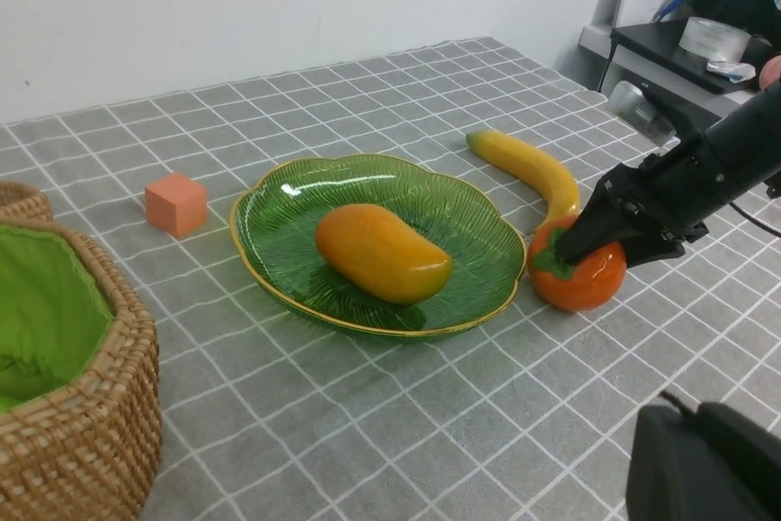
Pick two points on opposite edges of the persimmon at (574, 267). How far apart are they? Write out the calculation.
True span ≈ 8.3 cm
Opposite edges: (532, 240), (614, 293)
Apparent span = √((614 - 532)² + (293 - 240)²) = 98 px
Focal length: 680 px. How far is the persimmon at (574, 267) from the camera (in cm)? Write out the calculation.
Distance from the camera = focal length × true span / apparent span = 680 × 8.3 / 98 = 57.6 cm
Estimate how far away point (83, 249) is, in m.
0.378
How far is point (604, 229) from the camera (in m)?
0.539
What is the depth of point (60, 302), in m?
0.408
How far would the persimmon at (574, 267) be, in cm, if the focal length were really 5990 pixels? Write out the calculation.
Distance from the camera = focal length × true span / apparent span = 5990 × 8.3 / 98 = 507.3 cm
